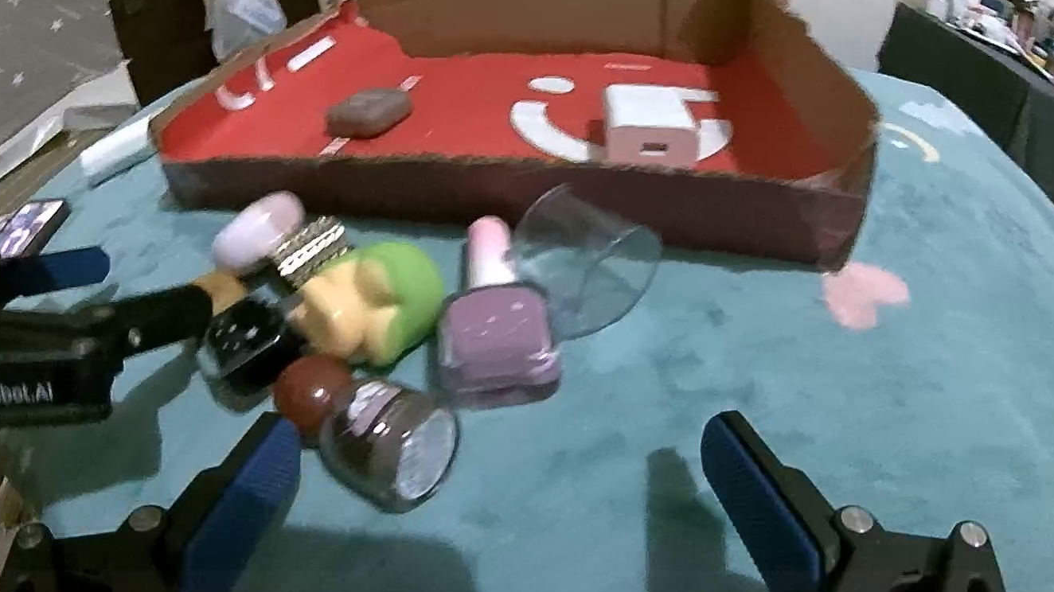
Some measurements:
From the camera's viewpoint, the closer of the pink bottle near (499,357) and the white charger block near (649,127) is the pink bottle.
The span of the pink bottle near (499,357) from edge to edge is 3 cm.
